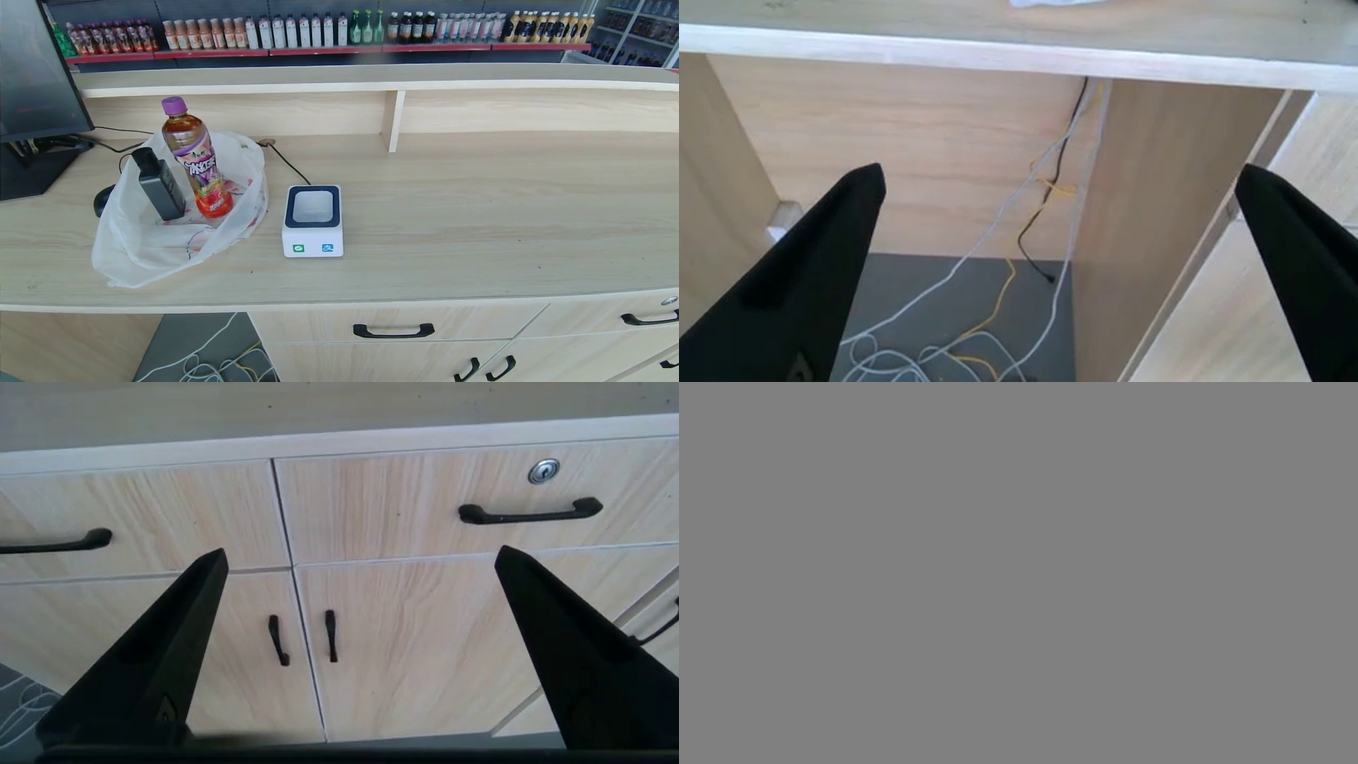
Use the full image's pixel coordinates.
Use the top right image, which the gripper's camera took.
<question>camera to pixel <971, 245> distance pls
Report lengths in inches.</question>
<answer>52.7 in</answer>
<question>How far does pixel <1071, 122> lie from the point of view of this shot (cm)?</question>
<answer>99.2 cm</answer>
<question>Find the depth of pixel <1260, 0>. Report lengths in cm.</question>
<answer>35.2 cm</answer>
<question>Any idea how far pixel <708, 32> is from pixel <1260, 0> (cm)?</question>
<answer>38.6 cm</answer>
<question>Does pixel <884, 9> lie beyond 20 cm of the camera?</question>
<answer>yes</answer>
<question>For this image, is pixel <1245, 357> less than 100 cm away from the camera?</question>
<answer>yes</answer>
